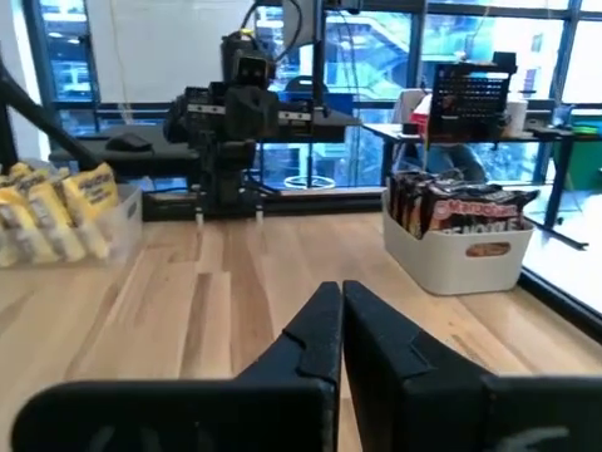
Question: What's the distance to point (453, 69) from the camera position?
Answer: approx. 2210 millimetres

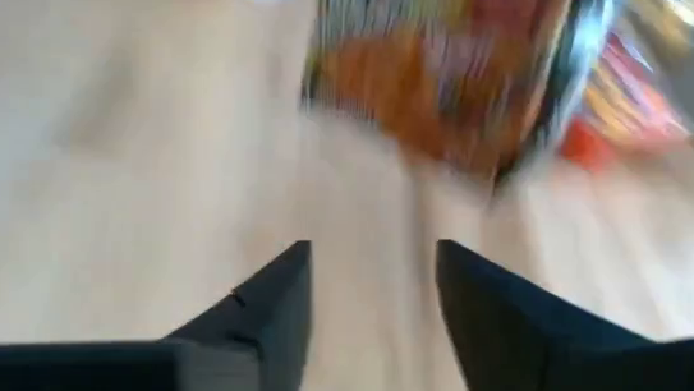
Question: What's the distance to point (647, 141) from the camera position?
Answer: approx. 310 millimetres

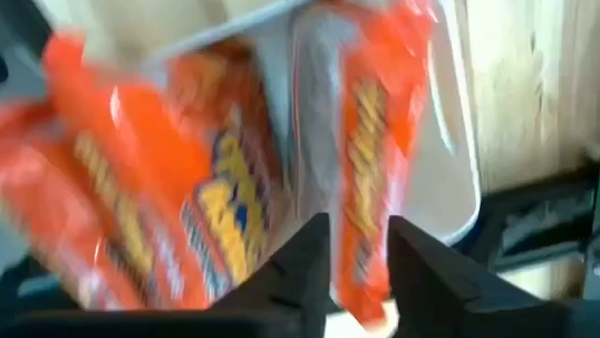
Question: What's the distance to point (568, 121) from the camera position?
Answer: approx. 238 millimetres

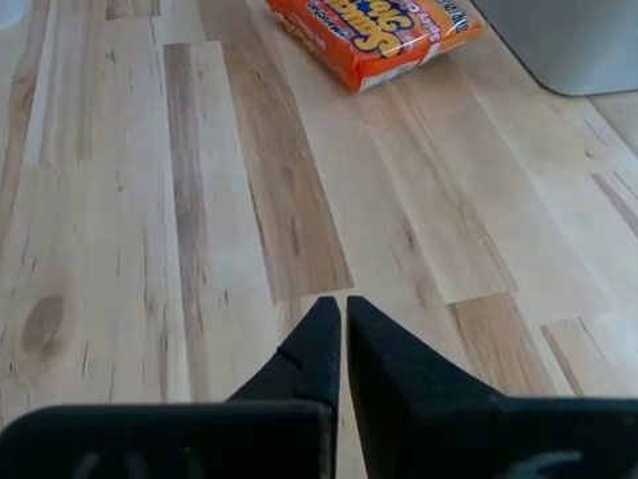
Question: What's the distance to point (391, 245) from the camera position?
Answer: approx. 245 millimetres

